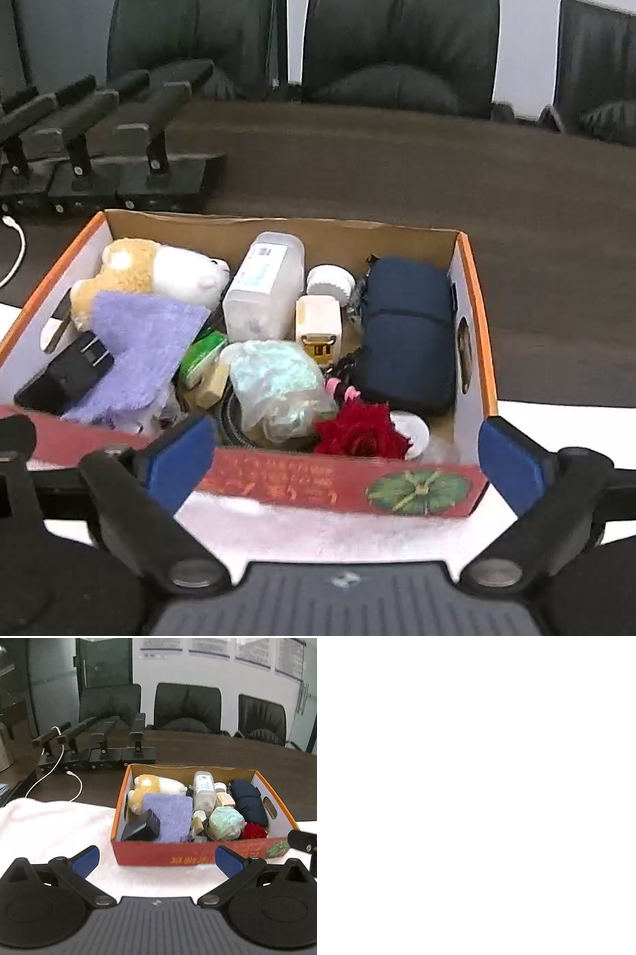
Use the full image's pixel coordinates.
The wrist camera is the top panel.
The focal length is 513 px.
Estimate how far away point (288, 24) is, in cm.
252.4
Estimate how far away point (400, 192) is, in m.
0.60
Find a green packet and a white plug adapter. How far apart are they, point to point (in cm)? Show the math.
Green packet: pixel (203, 356), depth ≈ 37.0 cm
White plug adapter: pixel (320, 332), depth ≈ 36.4 cm
Offset across the image ≈ 9.0 cm
Depth offset = 37.0 - 36.4 = 0.6 cm
Distance = √(offset across the image² + depth offset²) = √(9.0² + 0.6²) = 9.0 cm
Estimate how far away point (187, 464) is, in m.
0.11
